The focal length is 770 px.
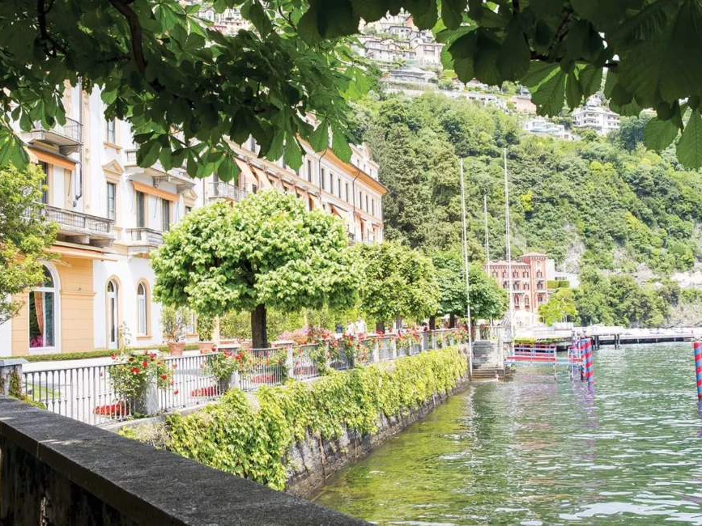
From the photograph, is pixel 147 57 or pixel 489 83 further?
pixel 147 57

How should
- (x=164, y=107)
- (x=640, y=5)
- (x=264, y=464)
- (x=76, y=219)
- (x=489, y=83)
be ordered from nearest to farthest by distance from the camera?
1. (x=640, y=5)
2. (x=489, y=83)
3. (x=164, y=107)
4. (x=264, y=464)
5. (x=76, y=219)

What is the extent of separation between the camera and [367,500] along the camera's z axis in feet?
47.5

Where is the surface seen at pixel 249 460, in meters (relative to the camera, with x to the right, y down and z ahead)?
(-1.64, 3.21, 12.45)

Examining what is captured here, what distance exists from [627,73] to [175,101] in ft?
8.01

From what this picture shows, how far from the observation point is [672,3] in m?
1.74

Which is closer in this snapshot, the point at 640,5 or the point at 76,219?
the point at 640,5

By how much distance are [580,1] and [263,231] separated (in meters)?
18.8

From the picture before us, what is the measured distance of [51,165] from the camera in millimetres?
24242

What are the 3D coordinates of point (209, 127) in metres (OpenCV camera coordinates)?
(-0.66, -0.63, 3.59)

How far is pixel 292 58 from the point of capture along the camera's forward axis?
395 centimetres

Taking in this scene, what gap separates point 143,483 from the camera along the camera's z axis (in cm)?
319

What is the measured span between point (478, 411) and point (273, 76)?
84.8ft

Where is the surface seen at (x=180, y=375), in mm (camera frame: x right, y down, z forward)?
(-2759, 1833, 12469)

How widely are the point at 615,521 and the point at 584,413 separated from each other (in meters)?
14.9

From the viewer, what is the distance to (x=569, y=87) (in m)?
2.55

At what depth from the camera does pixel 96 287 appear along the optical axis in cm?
2661

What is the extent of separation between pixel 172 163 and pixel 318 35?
6.36 feet

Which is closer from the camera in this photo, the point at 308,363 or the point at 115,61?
the point at 115,61

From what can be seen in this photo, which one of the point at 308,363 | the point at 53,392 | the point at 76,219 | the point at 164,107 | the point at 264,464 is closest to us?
the point at 164,107

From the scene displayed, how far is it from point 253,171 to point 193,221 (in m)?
18.1

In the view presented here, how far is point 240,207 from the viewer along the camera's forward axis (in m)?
21.0

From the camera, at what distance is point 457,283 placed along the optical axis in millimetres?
51522
